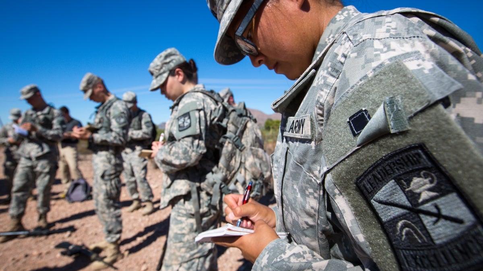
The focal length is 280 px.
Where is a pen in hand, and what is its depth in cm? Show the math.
Location: (245, 198)
Edge pixels: (237, 226), (250, 181)
Size in the image = sqrt((250 - 237)**2 + (226 - 181)**2) = 47 px
True size ~ 8.5 cm
Distance from the camera = focal length * true size / size in the image = 280 * 8.5 / 47 = 50.6 cm
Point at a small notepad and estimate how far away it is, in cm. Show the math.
Location: (227, 232)
Edge pixels: (195, 238), (285, 232)
Size in the image = sqrt((285 - 195)**2 + (238 - 232)**2) = 90 px
True size ~ 14.0 cm
Distance from the camera = focal length * true size / size in the image = 280 * 14.0 / 90 = 43.6 cm
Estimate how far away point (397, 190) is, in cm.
25.9
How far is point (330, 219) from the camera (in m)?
0.329
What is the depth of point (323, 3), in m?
0.363
